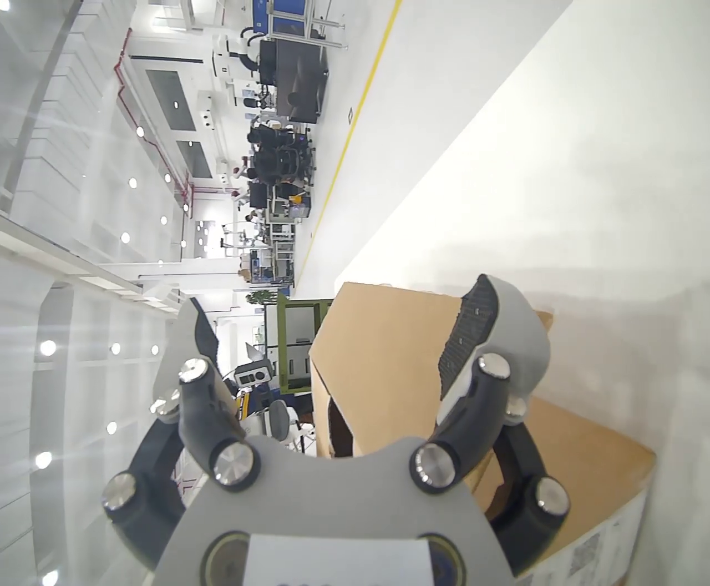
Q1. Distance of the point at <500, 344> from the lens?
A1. 7.8 centimetres.

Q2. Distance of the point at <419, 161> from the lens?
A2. 151.6 centimetres.

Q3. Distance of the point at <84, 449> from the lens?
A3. 365.0 centimetres.

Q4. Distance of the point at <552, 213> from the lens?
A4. 19.6 centimetres.

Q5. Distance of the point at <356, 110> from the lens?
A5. 241.0 centimetres.

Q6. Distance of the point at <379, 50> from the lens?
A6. 187.4 centimetres.

